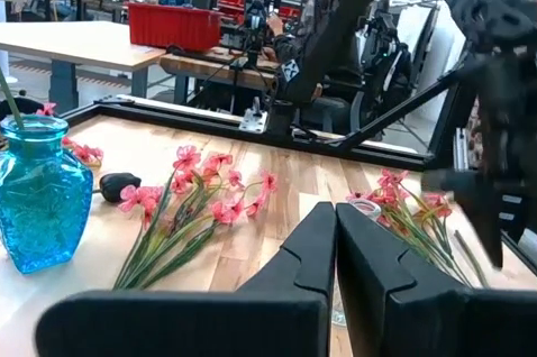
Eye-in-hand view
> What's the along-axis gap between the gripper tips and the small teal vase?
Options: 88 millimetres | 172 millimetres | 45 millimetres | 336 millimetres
172 millimetres
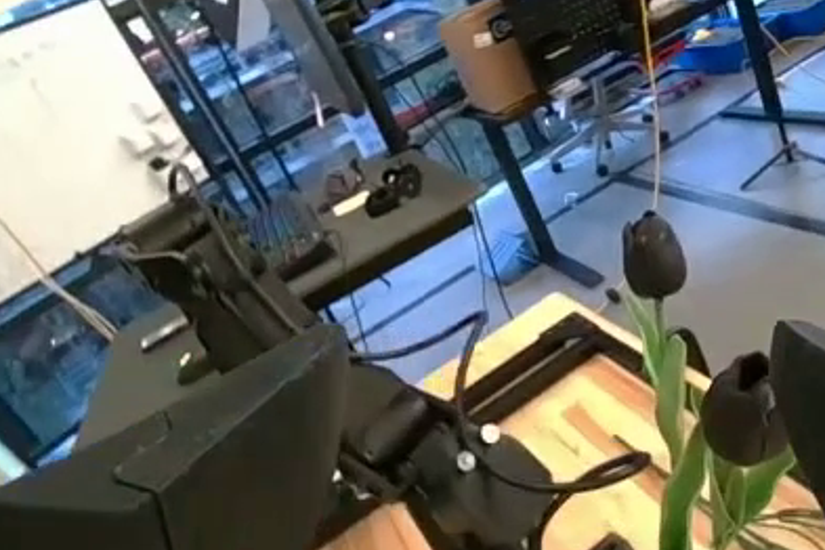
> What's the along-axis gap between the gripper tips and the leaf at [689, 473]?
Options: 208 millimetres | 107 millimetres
208 millimetres
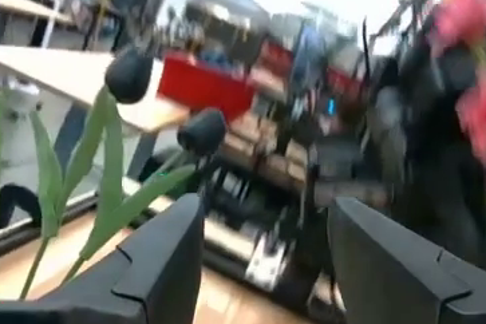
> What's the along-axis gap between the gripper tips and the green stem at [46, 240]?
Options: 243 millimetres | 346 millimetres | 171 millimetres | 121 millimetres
171 millimetres
